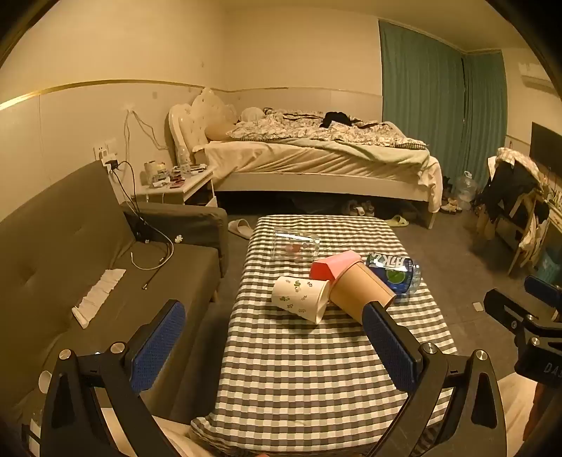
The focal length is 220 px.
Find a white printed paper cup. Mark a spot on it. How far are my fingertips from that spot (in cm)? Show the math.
Where the fingertips would meet: at (272, 297), depth ≈ 13.1 cm
White printed paper cup: at (303, 297), depth ≈ 31.5 cm
Forward = object depth − fingertip depth = 31.5 − 13.1 = 18.4 cm
Right of the fingertips ≈ 4.6 cm
Down from the fingertips ≈ 5.0 cm
Distance = √(forward² + right² + down²) = √(18.4² + 4.6² + 5.0²) = 19.6 cm
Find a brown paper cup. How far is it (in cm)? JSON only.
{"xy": [358, 288], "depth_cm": 30.8}
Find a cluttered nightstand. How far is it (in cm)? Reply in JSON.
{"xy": [197, 183], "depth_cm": 122.9}
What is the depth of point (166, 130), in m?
1.329
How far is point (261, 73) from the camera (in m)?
2.260
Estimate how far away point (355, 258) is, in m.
0.396
